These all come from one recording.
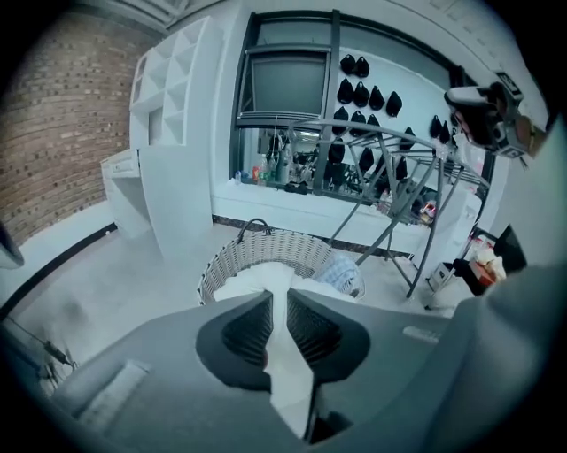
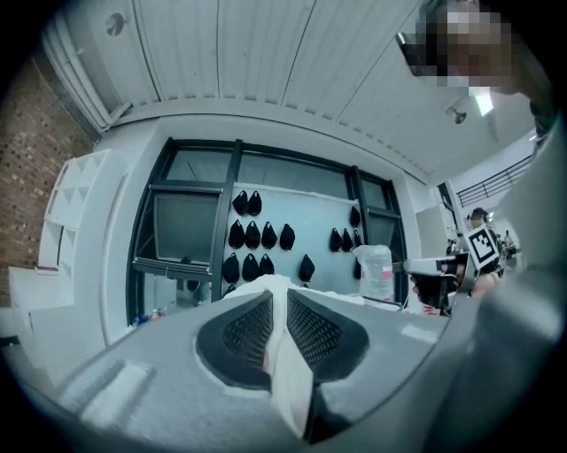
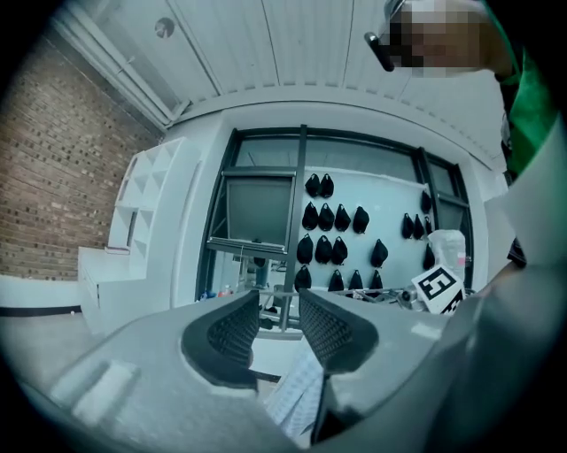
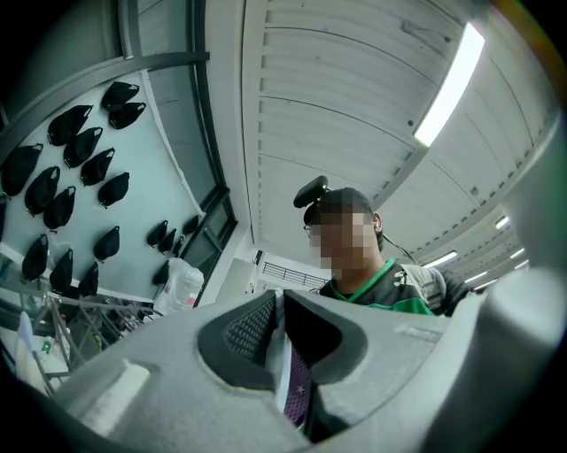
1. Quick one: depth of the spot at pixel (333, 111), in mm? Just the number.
1072
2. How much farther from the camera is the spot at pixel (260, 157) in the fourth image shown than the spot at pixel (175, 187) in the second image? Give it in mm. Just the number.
622
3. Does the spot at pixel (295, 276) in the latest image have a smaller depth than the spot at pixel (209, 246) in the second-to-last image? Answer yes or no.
No
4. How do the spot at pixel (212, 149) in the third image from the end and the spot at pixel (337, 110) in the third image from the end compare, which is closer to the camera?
spot at pixel (337, 110) in the third image from the end
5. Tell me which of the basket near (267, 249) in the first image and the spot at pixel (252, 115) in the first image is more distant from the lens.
spot at pixel (252, 115) in the first image
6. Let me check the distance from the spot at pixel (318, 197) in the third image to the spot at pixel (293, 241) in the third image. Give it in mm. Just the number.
532
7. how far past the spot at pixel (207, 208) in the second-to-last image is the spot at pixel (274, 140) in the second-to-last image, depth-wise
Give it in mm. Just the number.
323
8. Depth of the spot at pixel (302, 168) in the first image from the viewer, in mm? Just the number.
1412
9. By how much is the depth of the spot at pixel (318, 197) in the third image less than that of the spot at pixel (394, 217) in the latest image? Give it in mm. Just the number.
315
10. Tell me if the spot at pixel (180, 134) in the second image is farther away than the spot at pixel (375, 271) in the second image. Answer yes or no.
Yes
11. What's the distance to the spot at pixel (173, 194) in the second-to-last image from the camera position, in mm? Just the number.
903
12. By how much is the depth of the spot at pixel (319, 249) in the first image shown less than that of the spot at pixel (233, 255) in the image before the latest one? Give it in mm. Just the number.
1014
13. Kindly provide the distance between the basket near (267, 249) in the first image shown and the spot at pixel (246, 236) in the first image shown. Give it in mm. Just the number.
118
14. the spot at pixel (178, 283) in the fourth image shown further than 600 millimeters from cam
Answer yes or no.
Yes
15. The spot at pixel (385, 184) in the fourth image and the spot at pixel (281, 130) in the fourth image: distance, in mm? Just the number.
1541
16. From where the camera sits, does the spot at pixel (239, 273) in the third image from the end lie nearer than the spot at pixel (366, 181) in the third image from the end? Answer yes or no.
Yes
